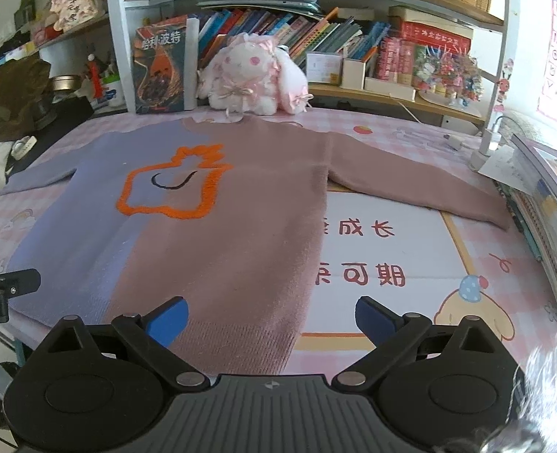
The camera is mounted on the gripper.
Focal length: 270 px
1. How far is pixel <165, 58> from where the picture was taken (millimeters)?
roughly 495 millimeters
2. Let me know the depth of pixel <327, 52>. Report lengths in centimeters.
roughly 55.2 centimeters
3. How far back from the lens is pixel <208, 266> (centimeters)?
roughly 23.9 centimeters
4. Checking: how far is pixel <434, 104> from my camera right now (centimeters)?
roughly 55.6 centimeters
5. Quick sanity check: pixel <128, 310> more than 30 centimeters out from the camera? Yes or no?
no
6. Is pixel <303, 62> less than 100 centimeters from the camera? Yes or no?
yes
